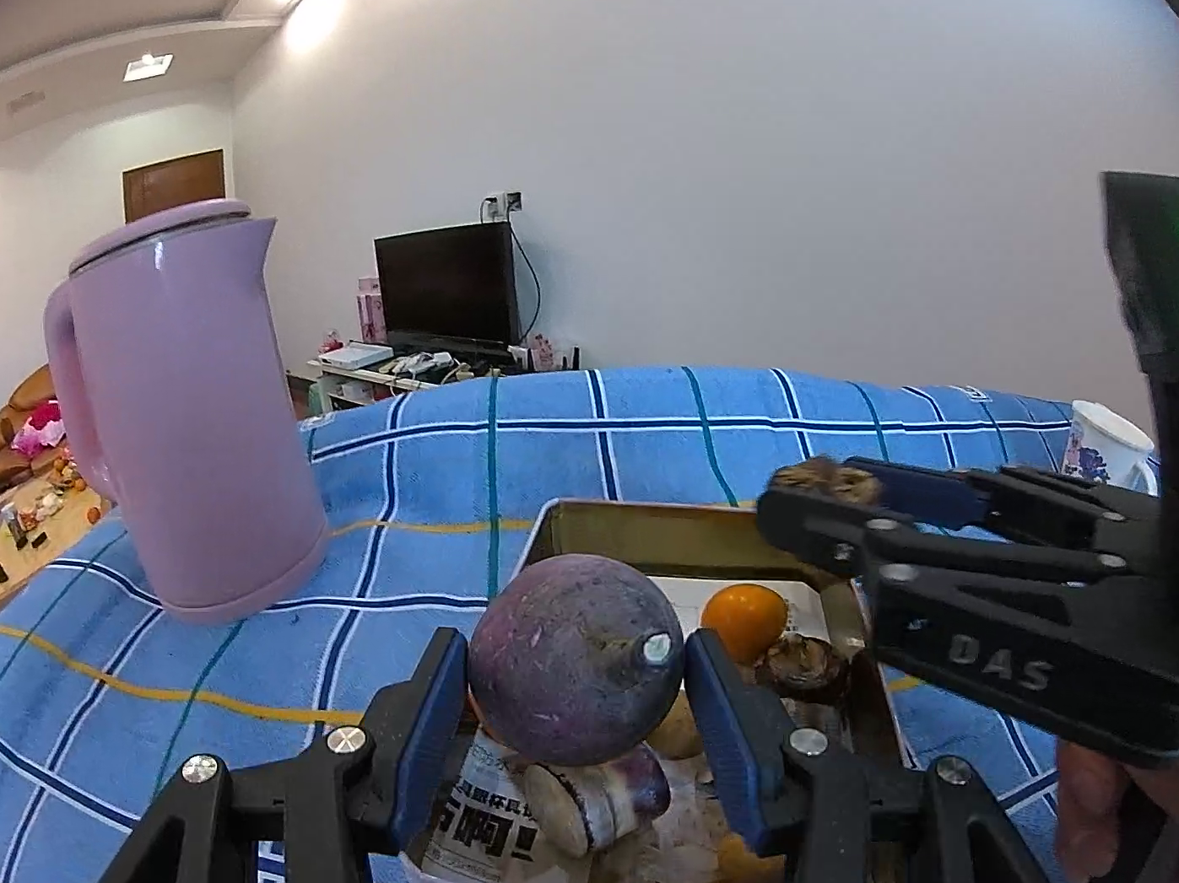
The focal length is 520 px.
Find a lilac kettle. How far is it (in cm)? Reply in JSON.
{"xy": [161, 337], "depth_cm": 18.4}
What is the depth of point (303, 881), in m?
0.044
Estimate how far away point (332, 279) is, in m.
2.484
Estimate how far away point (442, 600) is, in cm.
26.4
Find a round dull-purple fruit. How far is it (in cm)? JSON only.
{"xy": [578, 654], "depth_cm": 10.0}
